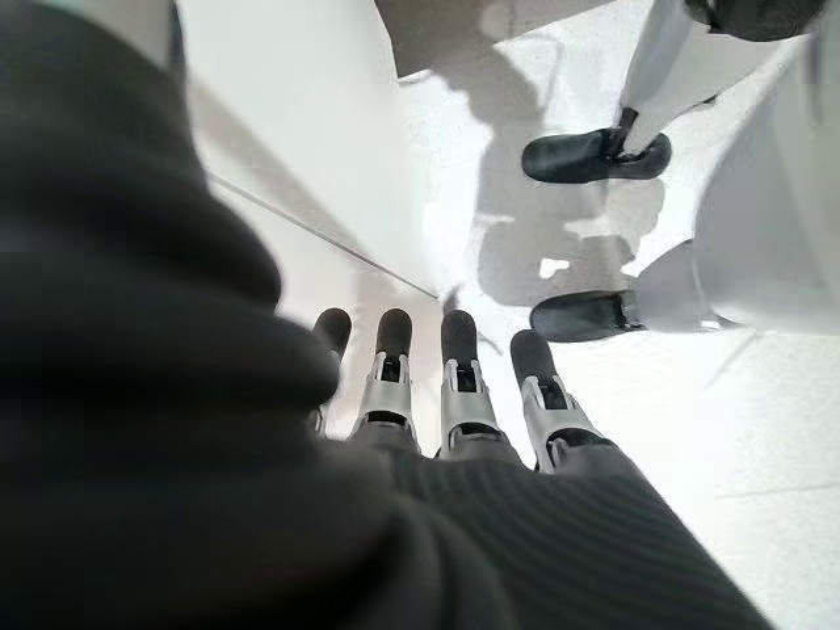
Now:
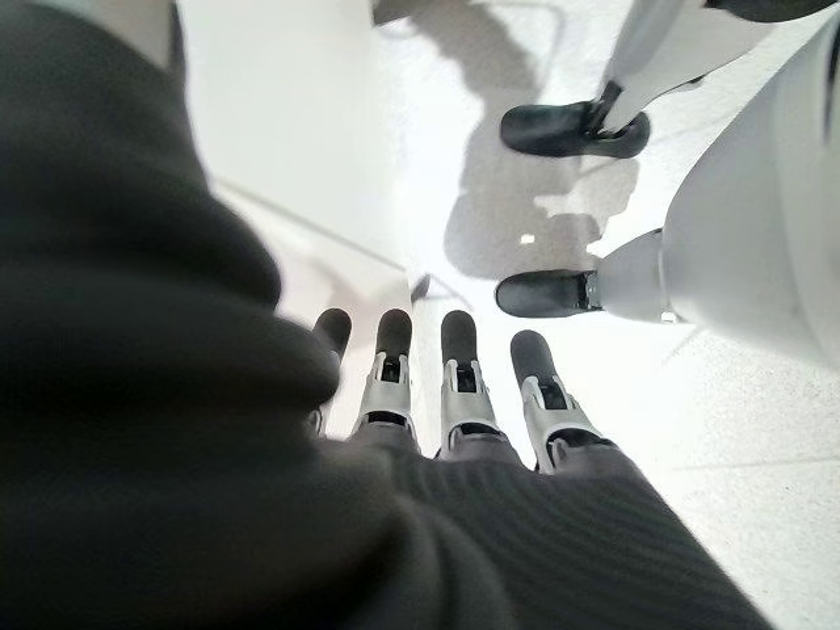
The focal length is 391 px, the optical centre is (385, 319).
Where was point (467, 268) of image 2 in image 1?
[500, 295]
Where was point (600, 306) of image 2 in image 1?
[639, 324]
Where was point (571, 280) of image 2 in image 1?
[606, 300]
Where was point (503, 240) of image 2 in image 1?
[533, 266]
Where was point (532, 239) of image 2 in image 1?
[562, 263]
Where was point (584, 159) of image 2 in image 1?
[608, 183]
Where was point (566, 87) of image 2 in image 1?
[584, 117]
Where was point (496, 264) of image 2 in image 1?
[528, 289]
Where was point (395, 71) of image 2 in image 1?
[419, 117]
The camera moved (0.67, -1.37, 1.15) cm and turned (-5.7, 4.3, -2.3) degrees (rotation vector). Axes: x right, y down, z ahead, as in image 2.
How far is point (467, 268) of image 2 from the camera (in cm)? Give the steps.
Same point in image 1: (500, 295)
Lens distortion: small
Corrected for the turn = (500, 295) rotated by (5.7, -4.3, 2.3) degrees = (471, 260)
Shift in y = 260 − 268 = -8 px, too small to triangulate
Depth by eye ≈ 54.2 cm
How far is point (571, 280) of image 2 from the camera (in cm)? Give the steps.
Same point in image 1: (606, 300)
Lens distortion: small
Corrected for the turn = (606, 300) rotated by (5.7, -4.3, 2.3) degrees = (572, 270)
Shift in y = 270 − 280 = -10 px
Pixels from centre = 270 − 319 = -49 px
Depth = (focal length × move down − pixels from centre × move ahead) ÷ shift = (391 × (-1.37) − (-49) × 1.15) ÷ (-10) = (-535.67 − (-56.35)) ÷ (-10) = -479.32 ÷ (-10) = 47.9 cm
